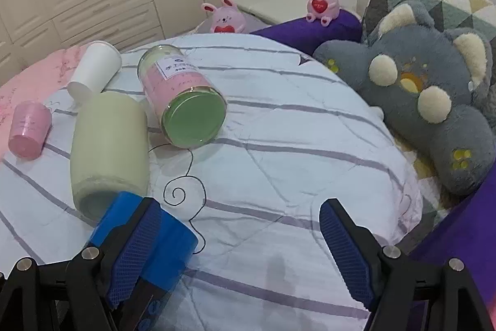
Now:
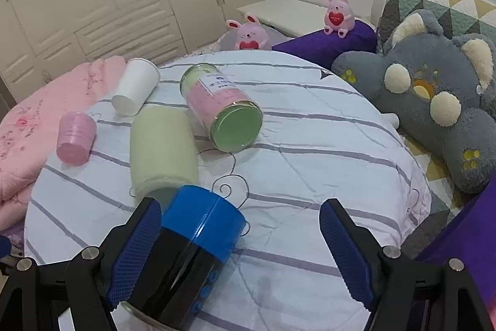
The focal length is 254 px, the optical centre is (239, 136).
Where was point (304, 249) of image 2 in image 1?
[270, 274]
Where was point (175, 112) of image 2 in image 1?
[126, 100]
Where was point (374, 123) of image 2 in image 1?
[361, 117]
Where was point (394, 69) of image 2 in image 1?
[380, 61]
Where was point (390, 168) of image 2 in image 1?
[380, 172]
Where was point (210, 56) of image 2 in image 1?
[179, 40]
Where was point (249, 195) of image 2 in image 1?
[206, 202]
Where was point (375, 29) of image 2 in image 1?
[360, 19]
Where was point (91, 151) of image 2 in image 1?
[44, 144]
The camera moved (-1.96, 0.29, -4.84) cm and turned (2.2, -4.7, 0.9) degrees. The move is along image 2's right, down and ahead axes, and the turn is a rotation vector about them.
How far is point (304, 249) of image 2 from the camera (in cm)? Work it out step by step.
In image 1: (270, 274)
Lens distortion: too large to triangulate
Depth by eye ≈ 19.2 cm
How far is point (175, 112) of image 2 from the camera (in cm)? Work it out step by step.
In image 1: (126, 100)
Lens distortion: too large to triangulate
Depth by eye ≈ 27.5 cm
